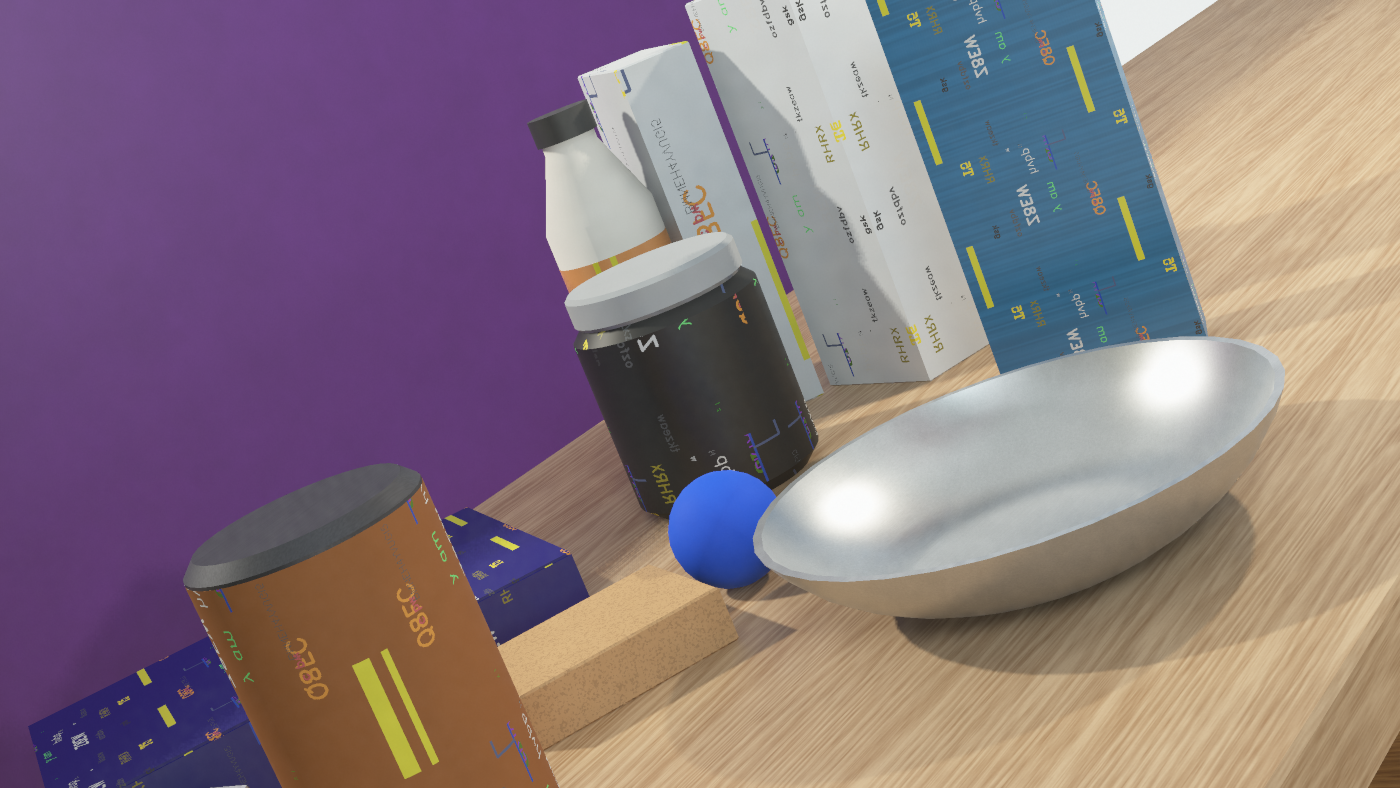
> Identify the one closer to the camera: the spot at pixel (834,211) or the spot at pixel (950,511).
Looking at the spot at pixel (834,211) and the spot at pixel (950,511), the camera sits closer to the spot at pixel (950,511).
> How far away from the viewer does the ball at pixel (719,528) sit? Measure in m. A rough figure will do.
The distance from the camera to the ball at pixel (719,528) comes out to 0.65 m.
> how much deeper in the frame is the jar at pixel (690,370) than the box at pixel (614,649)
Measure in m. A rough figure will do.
Seen from the camera, the jar at pixel (690,370) lies further off than the box at pixel (614,649) by about 0.14 m.
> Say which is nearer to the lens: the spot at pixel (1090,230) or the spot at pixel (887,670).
Between the spot at pixel (1090,230) and the spot at pixel (887,670), the lens is nearest to the spot at pixel (887,670).
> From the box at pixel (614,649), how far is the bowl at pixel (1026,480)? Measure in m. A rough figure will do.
The box at pixel (614,649) and the bowl at pixel (1026,480) sit about 0.16 m from each other.
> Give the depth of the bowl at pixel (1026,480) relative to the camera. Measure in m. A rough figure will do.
By my estimate, the bowl at pixel (1026,480) is 0.64 m from the camera.
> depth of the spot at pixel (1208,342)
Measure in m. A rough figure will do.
Looking through the camera, the spot at pixel (1208,342) is about 0.61 m away.
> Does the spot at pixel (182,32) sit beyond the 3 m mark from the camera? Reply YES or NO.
NO.
